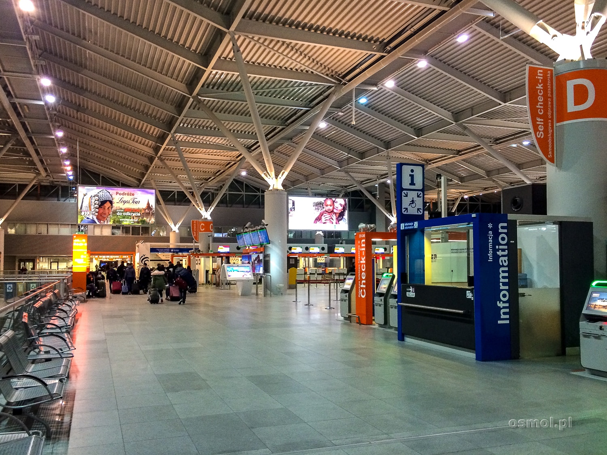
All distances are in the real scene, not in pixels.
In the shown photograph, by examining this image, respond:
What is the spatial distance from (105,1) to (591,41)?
12578mm

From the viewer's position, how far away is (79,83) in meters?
22.1

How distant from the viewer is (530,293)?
26.2 ft

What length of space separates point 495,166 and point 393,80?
636 inches

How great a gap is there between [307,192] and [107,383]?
41.4m

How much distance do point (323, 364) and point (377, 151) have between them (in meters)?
23.4

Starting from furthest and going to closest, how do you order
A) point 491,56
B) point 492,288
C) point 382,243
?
point 382,243
point 491,56
point 492,288

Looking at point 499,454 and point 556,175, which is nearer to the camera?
point 499,454

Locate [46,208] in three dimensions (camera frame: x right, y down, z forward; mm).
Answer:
(-20392, -1543, 41125)

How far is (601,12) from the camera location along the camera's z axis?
27.6 ft

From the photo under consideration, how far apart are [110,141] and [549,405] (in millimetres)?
30559

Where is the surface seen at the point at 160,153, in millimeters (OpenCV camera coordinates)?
(-8266, -4303, 29922)

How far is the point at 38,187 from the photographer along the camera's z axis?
41.4 meters

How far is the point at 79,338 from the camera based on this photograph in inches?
391

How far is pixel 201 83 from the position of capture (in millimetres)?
18609

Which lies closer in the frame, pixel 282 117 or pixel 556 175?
pixel 556 175

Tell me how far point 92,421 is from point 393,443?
2.72m

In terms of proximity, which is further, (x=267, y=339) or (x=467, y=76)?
(x=467, y=76)

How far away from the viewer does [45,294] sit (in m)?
9.30

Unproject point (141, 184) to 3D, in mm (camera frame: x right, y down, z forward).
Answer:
(-13394, -3570, 42688)

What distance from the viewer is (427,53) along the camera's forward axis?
17.4m

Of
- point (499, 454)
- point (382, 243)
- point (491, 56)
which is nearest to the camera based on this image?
point (499, 454)

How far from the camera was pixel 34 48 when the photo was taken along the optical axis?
18.0 m
